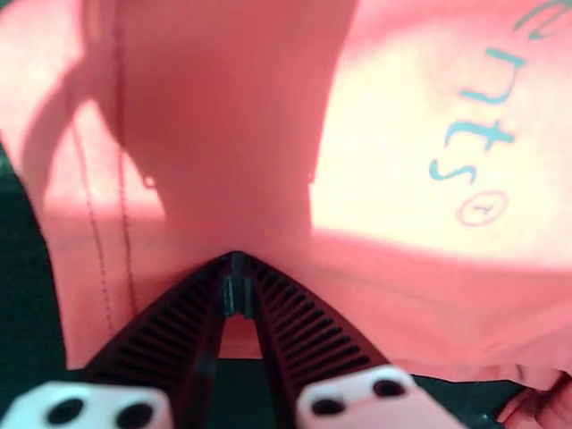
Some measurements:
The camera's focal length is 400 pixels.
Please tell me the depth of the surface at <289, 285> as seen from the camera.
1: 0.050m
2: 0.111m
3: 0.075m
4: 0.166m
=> 2
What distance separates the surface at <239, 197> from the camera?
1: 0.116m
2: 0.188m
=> 1
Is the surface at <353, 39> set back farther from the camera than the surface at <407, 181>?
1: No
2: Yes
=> 1
